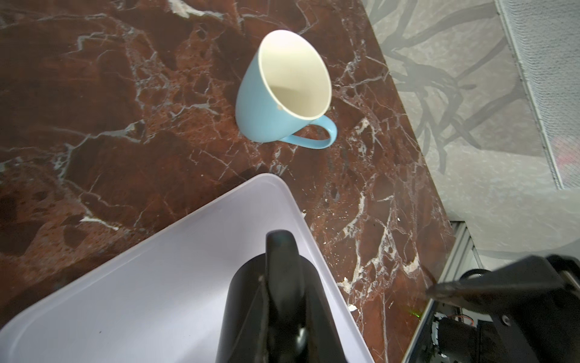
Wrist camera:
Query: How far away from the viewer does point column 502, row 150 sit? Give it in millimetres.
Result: 473 millimetres
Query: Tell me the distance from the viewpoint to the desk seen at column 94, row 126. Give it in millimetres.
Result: 189 millimetres
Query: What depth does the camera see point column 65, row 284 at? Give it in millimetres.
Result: 163 millimetres
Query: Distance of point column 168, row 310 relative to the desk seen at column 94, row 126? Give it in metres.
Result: 0.176 metres
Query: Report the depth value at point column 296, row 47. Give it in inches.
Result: 8.1 inches
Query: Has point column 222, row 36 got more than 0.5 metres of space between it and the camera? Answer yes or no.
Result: no
